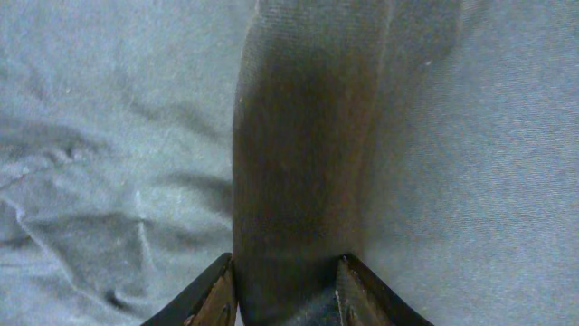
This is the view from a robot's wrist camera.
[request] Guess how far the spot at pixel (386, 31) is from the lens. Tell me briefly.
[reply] The distance between the lens and the spot at pixel (386, 31) is 14.1 centimeters.
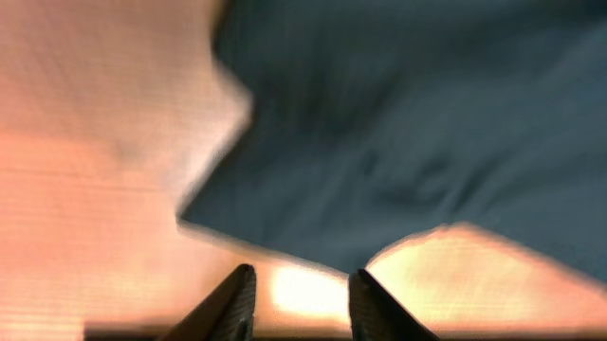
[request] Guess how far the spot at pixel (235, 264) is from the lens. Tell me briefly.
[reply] The distance between the lens and the spot at pixel (235, 264) is 25.9 centimeters.
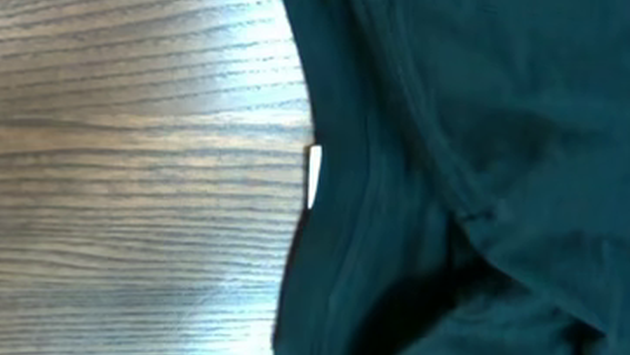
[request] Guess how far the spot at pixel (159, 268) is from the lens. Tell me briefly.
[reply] The distance between the lens and the spot at pixel (159, 268) is 22.8 centimeters.
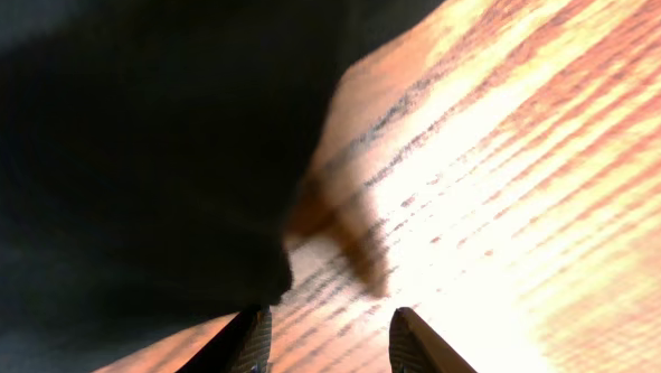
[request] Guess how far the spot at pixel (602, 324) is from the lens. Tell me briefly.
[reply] The distance between the lens and the spot at pixel (602, 324) is 12.0 centimeters.
